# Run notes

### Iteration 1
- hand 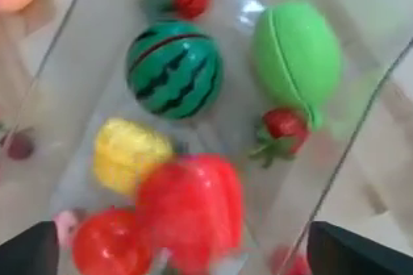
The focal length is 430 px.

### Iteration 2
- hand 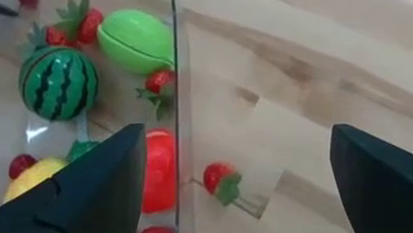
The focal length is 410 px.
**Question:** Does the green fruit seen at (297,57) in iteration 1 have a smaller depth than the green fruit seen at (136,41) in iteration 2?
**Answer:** Yes

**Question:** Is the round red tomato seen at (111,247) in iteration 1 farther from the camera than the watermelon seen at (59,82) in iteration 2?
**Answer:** No


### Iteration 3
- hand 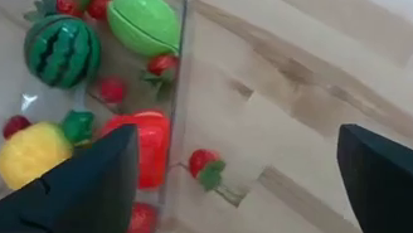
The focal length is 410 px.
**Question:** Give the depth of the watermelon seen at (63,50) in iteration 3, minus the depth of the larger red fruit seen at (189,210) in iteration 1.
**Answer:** 73 mm

